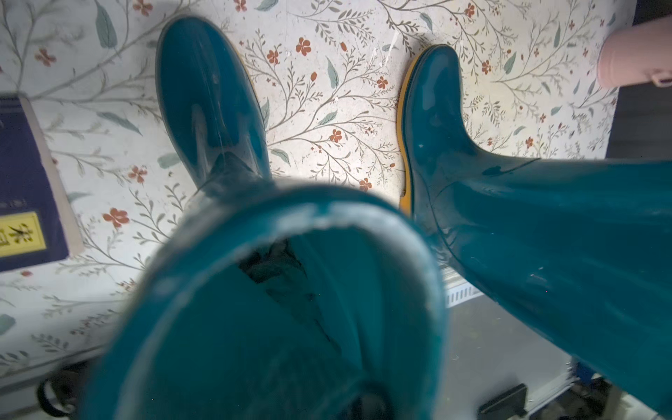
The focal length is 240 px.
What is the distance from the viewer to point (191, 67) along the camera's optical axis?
189 mm

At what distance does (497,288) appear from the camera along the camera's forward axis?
0.229 m

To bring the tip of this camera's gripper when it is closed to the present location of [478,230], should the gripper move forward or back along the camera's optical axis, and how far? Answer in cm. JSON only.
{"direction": "forward", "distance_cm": 13.6}

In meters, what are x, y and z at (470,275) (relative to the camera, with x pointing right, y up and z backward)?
(0.147, -0.068, -0.257)

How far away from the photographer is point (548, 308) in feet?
0.627

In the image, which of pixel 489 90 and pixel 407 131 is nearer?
pixel 407 131

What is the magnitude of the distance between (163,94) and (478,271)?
0.331 metres

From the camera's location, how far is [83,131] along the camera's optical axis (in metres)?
0.210

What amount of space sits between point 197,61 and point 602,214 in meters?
0.309

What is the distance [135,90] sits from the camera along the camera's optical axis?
0.711 feet

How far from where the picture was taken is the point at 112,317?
0.824 feet

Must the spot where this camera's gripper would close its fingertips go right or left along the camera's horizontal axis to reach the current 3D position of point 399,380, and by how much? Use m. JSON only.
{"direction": "right", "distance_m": 0.019}

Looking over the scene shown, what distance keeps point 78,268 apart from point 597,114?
845mm

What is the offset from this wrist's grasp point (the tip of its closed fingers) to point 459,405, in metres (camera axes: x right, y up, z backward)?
(0.280, -0.366, -0.437)

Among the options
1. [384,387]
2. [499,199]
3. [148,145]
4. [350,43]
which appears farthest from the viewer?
[350,43]

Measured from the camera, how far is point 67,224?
0.216 m

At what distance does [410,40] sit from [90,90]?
1.115 feet

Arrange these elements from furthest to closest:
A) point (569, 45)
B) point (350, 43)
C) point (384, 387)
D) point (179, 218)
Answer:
point (569, 45)
point (350, 43)
point (179, 218)
point (384, 387)

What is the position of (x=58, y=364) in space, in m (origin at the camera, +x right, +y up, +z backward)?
(-0.287, -0.151, -0.243)

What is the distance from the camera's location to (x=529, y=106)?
399 mm

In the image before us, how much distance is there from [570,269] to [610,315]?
1.27 inches

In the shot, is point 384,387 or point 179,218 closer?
point 384,387

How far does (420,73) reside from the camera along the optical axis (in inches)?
10.88

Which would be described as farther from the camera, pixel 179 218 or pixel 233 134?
pixel 179 218

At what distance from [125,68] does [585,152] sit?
2.472 feet

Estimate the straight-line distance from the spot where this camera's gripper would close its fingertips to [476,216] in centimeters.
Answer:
19.7

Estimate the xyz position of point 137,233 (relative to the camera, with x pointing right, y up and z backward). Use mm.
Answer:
(-204, -23, -242)
